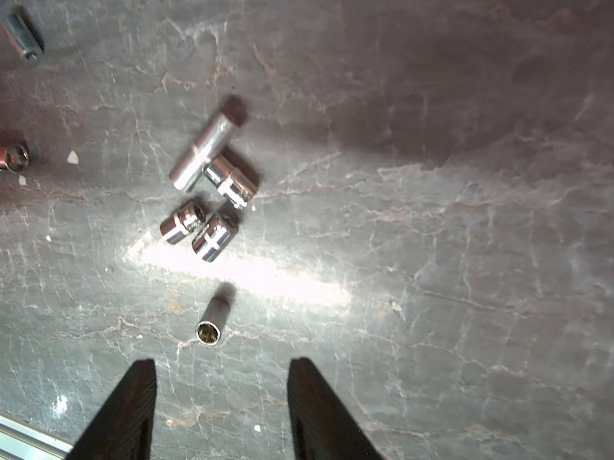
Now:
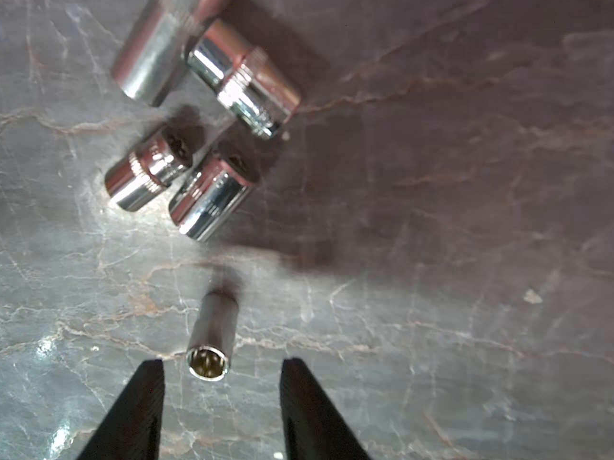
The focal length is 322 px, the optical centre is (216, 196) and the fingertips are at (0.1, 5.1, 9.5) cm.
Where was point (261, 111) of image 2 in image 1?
[239, 196]
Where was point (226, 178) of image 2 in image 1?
[222, 229]
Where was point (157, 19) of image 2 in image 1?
[191, 157]
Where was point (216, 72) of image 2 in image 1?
[217, 178]
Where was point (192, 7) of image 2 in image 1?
[207, 153]
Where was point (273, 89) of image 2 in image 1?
[244, 186]
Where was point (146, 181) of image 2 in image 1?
[181, 228]
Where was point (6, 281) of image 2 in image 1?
[91, 287]
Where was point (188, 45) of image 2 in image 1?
[205, 166]
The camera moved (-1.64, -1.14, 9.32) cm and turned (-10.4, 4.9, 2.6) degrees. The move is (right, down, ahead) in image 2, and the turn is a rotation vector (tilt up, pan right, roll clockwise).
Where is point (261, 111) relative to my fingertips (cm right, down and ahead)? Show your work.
In image 1: (239, 196)
Lens distortion: small
Corrected for the turn = (239, 196) rotated by (10.4, -4.9, -2.6) degrees = (210, 137)
Parallax in x = 210 - 261 = -51 px
Pixels from centre = 210 - 216 = -6 px
Depth = (focal length · move right - pixels from centre · move ahead) / parallax = (322 · (-1.64) - (-6) · 9.32) / (-51) = (-528.08 - (-55.92)) / (-51) = -472.16 / (-51) = 9.3 cm
Right of the camera = (x - centre x) · depth / focal length = (261 - 216) · 9.3 / 322 = 1.3 cm
Down from the camera = (y - centre y) · depth / focal length = (111 - 196) · 9.3 / 322 = -2.5 cm
From the fingertips = (right, down, depth) - fingertips = (1.3, -2.5, 9.3) - (0.1, 5.1, 9.5) = (1.2, -7.6, -0.2) cm
Between the fingers? no
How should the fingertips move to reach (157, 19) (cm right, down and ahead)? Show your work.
In image 1: (191, 157)
Lens distortion: small
Corrected for the turn = (191, 157) rotated by (10.4, -4.9, -2.6) degrees = (158, 97)
Parallax in y = 97 - 19 = 78 px
Pixels from centre = 97 - 196 = -99 px
Depth = (focal length · move down - pixels from centre · move ahead) / parallax = (322 · (-1.14) - (-99) · 9.32) / 78 = (-367.08 - (-922.68)) / 78 = 555.6 / 78 = 7.1 cm
Right of the camera ≈ -1.3 cm
Down from the camera ≈ -3.7 cm
From the fingertips = (right, down, depth) - fingertips = (-1.3, -3.7, 7.1) - (0.1, 5.1, 9.5) = (-1.4, -8.8, -2.4) cm
Between the fingers? no
